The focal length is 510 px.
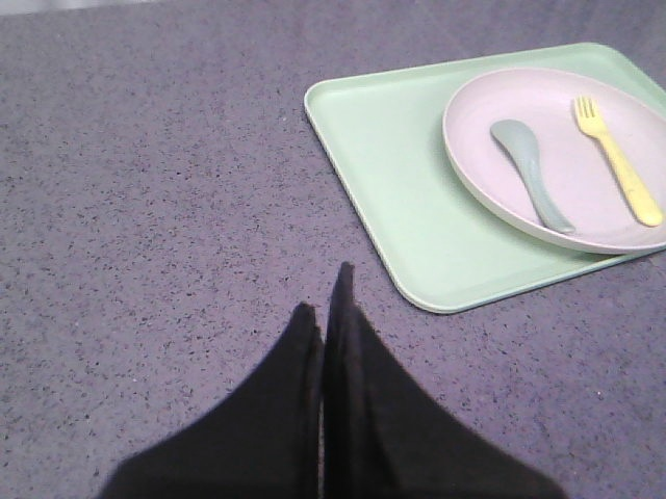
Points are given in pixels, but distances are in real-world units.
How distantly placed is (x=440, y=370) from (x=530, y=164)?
0.209m

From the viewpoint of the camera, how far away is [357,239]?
391 millimetres

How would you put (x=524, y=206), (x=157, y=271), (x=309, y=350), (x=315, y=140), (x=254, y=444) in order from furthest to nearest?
(x=315, y=140)
(x=524, y=206)
(x=157, y=271)
(x=309, y=350)
(x=254, y=444)

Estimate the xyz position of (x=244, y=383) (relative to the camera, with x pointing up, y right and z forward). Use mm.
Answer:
(-26, -15, 84)

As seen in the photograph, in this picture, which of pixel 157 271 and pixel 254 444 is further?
pixel 157 271

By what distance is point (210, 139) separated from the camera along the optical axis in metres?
0.452

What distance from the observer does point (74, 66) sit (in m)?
0.503

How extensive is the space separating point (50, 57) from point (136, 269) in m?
0.286

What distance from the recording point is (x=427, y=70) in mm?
534

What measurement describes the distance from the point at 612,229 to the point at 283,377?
403mm

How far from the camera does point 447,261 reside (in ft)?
1.253

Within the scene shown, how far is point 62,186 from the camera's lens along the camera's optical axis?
401 mm

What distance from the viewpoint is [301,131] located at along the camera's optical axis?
1.540 feet

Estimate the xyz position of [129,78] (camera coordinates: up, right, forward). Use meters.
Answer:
(0.144, -0.198, 0.498)

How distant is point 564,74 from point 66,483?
1.724 feet

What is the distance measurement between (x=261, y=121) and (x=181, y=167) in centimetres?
9.1

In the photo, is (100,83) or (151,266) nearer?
(151,266)

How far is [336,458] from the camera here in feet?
0.289

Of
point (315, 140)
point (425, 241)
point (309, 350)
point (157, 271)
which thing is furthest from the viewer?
point (315, 140)

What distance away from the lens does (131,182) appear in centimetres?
41.1

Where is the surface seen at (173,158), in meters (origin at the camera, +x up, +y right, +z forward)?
(0.057, -0.136, 0.432)

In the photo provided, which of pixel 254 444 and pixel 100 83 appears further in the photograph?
pixel 100 83

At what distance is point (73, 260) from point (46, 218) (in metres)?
0.048
